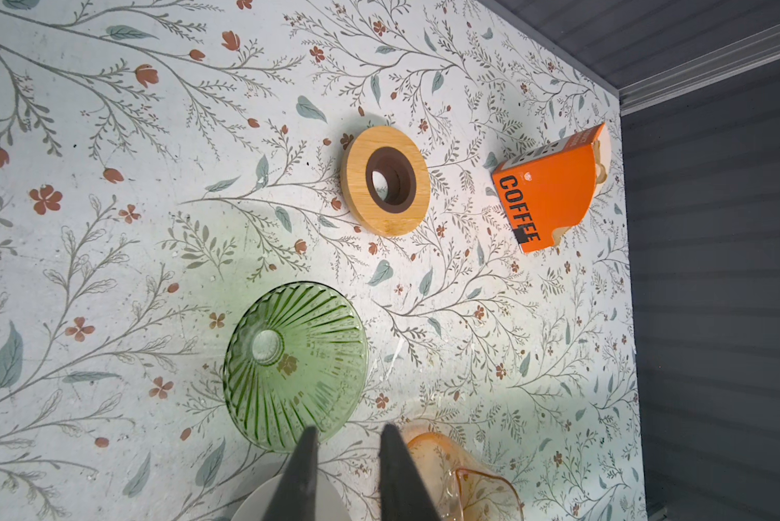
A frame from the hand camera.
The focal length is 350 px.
- gripper advance to level with the green dripper at 295,367: 5.7 inches
- required lateral move for the green dripper at 295,367: left
